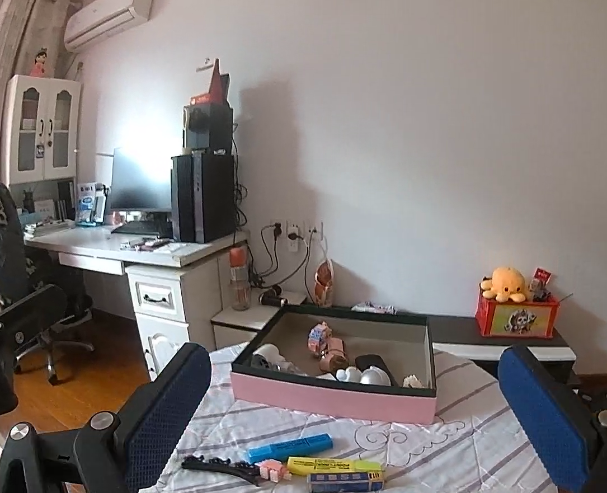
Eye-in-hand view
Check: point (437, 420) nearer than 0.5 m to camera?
Yes.
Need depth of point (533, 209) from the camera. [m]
1.2
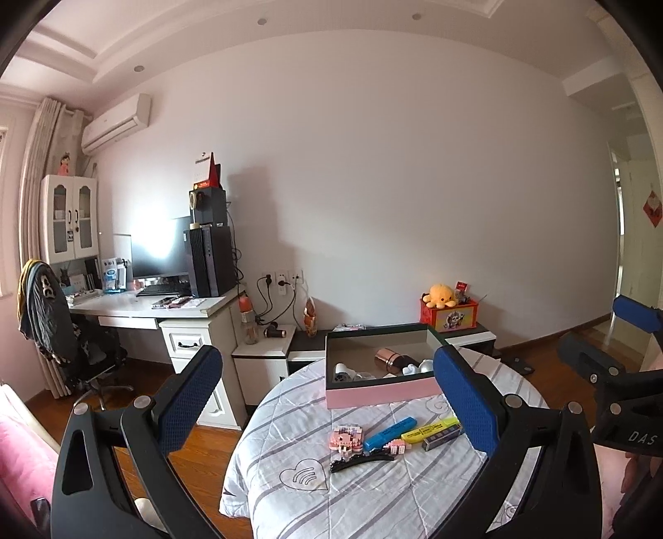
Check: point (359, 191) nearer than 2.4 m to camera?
Yes.
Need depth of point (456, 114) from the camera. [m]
1.3
